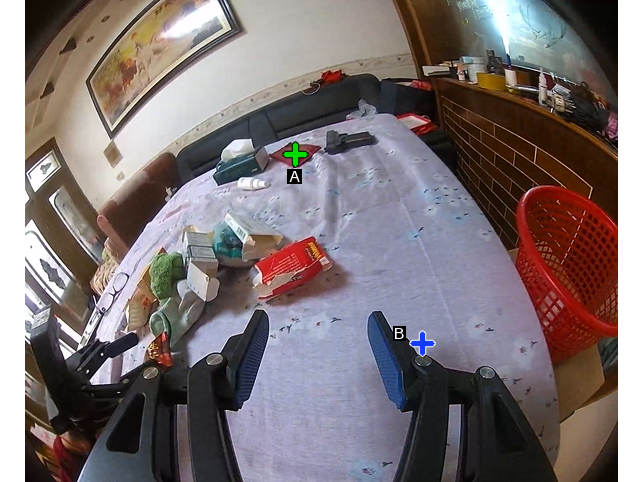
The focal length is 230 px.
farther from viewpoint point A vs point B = Point A
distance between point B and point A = 49 centimeters
